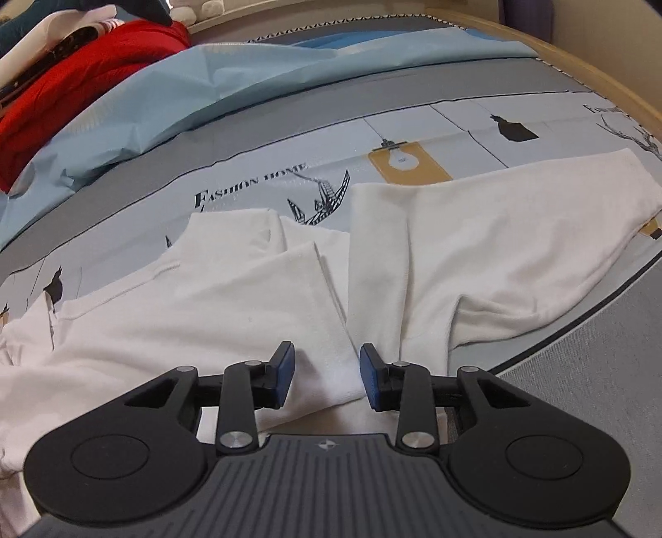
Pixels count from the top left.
**Question:** Which sits closer to the camera, the point at <232, 198> or the point at <593, 320>, in this frame?
**Answer:** the point at <593, 320>

**Question:** If you measured from the camera, would the point at <320, 47> or the point at <227, 312> be closer?
**Answer:** the point at <227, 312>

**Question:** Depth-wise, which is further back, the point at <136, 130> or the point at <503, 334>?
**Answer:** the point at <136, 130>

**Question:** Please tell me the depth of the point at <162, 139> as seen from the camera. (Unit: centimeters) No need to be exact. Spell it out.
**Answer:** forty-four centimetres

**Question:** Let me check the distance from the point at <162, 139> to the point at <593, 320>. (Unit: centimeters) No need to be exact. Spell it out.
**Answer:** sixty-one centimetres

